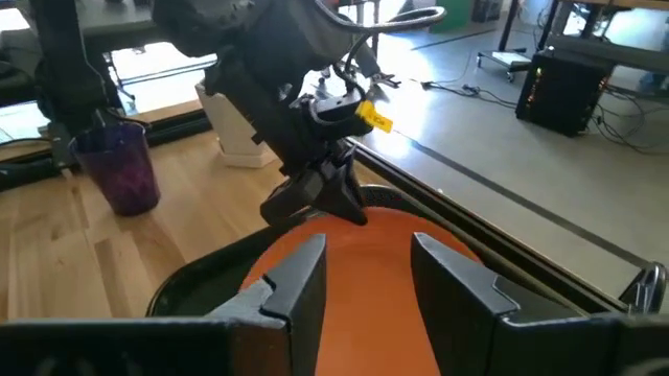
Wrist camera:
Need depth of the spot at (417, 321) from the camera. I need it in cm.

33.6 cm

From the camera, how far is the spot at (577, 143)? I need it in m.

2.405 m

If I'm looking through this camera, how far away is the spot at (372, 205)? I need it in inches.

20.0 in

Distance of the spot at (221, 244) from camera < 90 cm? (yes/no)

yes

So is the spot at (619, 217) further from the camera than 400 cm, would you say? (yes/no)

no

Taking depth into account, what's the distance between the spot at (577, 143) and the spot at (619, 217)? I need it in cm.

82.5 cm

